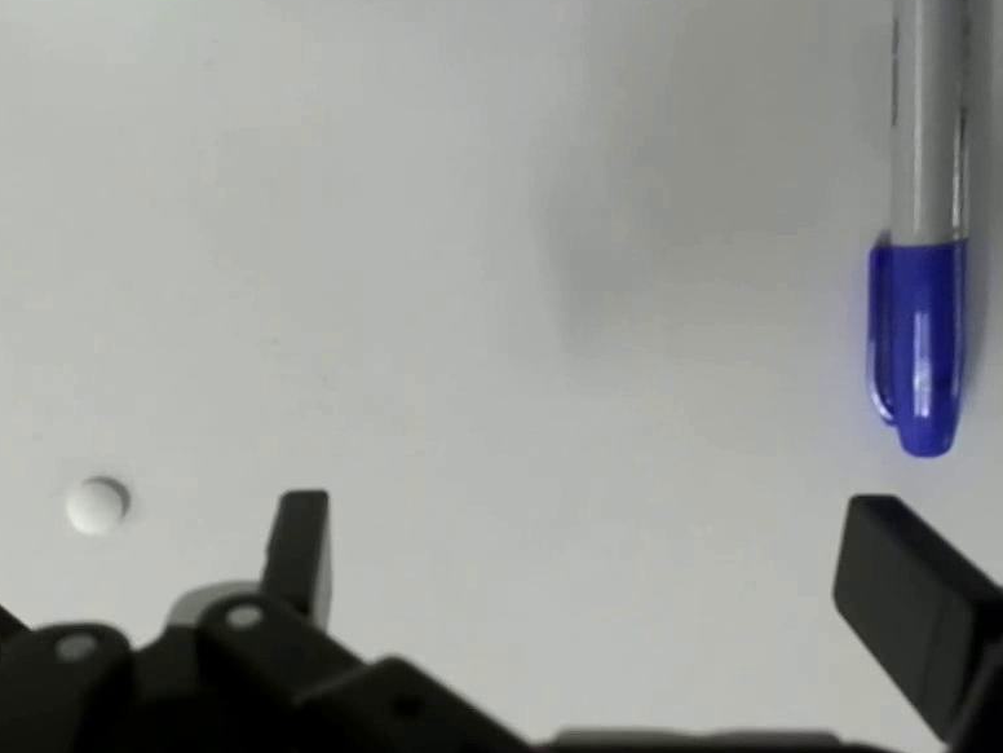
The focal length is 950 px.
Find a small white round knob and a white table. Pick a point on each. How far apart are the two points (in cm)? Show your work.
Small white round knob: at (96, 506), depth ≈ 21.9 cm
White table: at (406, 283), depth ≈ 21.7 cm
Difference across the image ≈ 8.8 cm
Depth difference = 21.9 - 21.7 = 0.2 cm
Total distance = √(difference across the image² + depth difference²) = √(8.8² + 0.2²) = 8.8 cm
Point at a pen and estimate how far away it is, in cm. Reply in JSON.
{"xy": [927, 219], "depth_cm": 21.4}
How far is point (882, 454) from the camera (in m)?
0.24
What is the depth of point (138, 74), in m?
0.20
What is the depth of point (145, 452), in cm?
21.9
